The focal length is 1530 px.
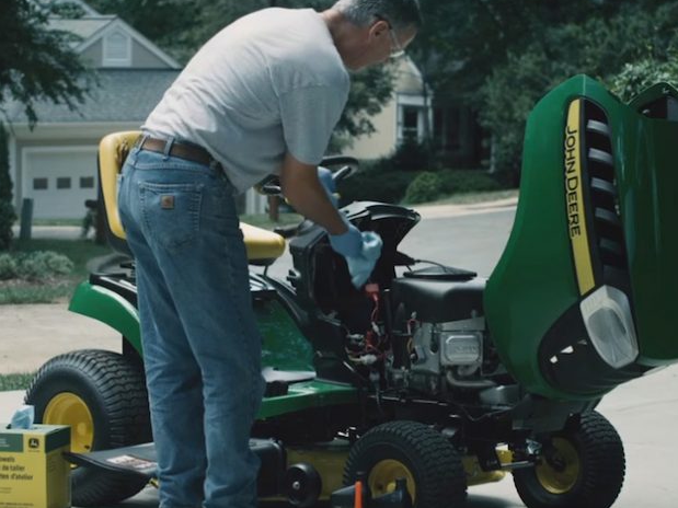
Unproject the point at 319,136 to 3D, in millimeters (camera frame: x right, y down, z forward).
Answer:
(-61, -363, 4708)

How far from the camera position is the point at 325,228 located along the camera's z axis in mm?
4903

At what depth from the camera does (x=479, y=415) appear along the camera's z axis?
18.0 ft

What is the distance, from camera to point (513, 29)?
47.6 m

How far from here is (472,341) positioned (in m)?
5.36

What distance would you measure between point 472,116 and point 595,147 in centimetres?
5305

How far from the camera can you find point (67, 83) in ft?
89.8

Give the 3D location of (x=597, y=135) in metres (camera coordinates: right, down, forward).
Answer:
(0.86, -0.39, 5.08)

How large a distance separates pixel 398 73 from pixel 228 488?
4672 cm

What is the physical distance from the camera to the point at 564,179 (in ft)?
16.6

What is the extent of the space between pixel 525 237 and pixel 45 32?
23375mm

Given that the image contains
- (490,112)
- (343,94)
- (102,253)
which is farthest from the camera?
(490,112)

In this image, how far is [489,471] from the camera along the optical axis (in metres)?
5.65

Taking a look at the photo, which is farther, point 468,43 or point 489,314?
point 468,43

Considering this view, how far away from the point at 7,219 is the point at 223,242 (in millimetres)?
22908

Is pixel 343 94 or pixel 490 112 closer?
pixel 343 94

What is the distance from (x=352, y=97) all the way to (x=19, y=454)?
40.0m

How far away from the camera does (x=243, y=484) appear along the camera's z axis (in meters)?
4.86

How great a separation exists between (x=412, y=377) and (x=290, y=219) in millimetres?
28415

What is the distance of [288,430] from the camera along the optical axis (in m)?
5.96

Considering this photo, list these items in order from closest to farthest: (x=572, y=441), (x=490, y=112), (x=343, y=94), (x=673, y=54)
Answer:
(x=343, y=94)
(x=572, y=441)
(x=673, y=54)
(x=490, y=112)

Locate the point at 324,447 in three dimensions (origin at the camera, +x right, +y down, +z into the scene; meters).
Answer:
(-0.05, 0.74, 5.83)
